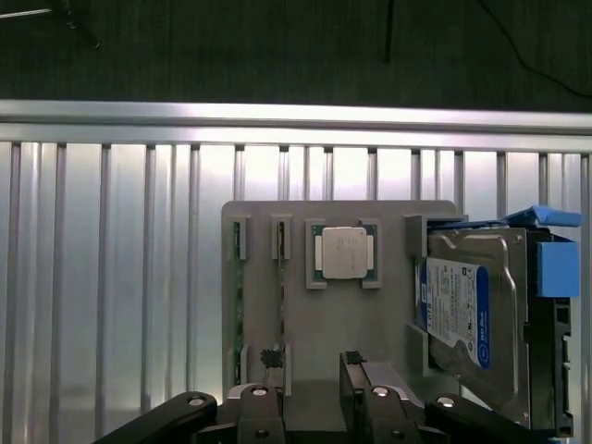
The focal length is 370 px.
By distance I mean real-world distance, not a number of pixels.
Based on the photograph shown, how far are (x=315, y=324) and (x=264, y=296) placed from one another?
0.167 ft

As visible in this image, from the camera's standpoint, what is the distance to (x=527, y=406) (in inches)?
6.80

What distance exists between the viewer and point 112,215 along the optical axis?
0.32 meters

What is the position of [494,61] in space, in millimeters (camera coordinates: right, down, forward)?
(668, -553, 1209)

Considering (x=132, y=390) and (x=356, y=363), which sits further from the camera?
(x=132, y=390)

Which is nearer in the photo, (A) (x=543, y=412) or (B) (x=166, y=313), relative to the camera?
(A) (x=543, y=412)

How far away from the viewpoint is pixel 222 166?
325 mm

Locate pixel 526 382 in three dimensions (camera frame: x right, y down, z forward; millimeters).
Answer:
(112, 75, 174)

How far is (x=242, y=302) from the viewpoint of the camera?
0.31 m

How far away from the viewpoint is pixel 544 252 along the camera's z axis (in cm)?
16.8

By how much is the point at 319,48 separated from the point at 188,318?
1102 mm

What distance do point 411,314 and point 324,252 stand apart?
0.10 m

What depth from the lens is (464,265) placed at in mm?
228

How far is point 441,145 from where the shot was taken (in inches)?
13.01

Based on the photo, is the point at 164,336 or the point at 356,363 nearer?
the point at 356,363

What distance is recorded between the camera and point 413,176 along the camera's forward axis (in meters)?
0.33

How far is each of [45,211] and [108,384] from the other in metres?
0.16

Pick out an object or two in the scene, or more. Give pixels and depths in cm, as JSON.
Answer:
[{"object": "ram", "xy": [282, 300], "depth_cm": 31.2}]
